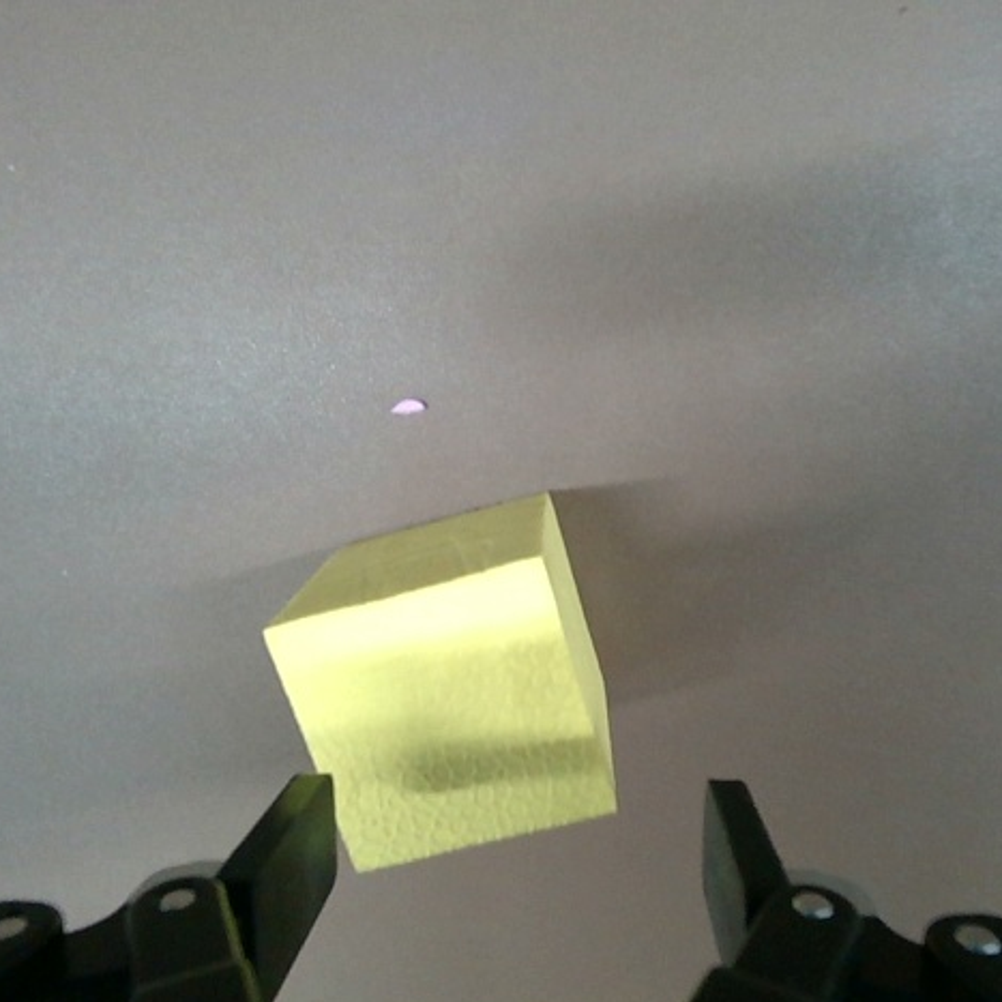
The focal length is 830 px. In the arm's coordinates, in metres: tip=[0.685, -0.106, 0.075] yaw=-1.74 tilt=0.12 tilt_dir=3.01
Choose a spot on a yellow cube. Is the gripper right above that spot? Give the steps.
Yellow cube: pixel (453, 687)
Going straight down, the gripper lands at: (522, 799)
Offset right in the image ≈ -0.013 m
Offset up in the image ≈ 0.026 m
Image right, in the arm's axes = (cos(yaw), sin(yaw)) = (cos(-1.74), sin(-1.74)) = (-0.168, -0.986)
Image up, in the arm's axes = (-sin(yaw), cos(yaw)) = (0.986, -0.168)
Move = offset right × image right + offset up × image up = -0.013 × (-0.168, -0.986) + 0.026 × (0.986, -0.168) = (0.028, 0.008) m
New position = tip + move = (0.685, -0.106) + (0.028, 0.008) = (0.713, -0.098) m
Distance to move = √(0.028² + 0.008²) = 0.029 m
Lined up (within 0.02 m)? 0.029 ≥ 0.02, so no
